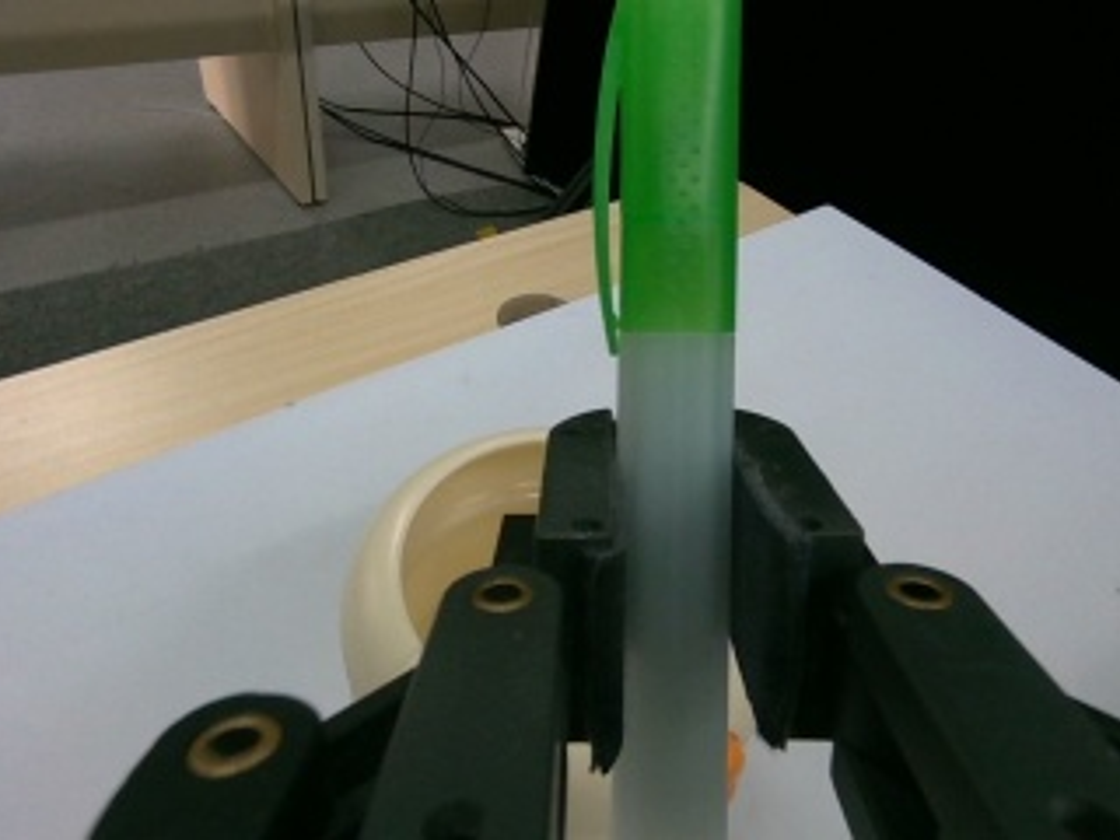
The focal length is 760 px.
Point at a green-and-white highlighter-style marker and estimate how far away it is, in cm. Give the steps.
Pixel: (670, 75)
Endpoints: (617, 418), (732, 420)
Span in the image = √((732 - 617)² + (420 - 418)²) = 115 px
Actual span ≈ 1.4 cm
Distance from the camera = focal length × actual span / span in the image = 760 × 1.4 / 115 = 9.3 cm
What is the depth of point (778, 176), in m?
1.126
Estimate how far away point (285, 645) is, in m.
0.251
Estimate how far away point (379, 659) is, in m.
0.156
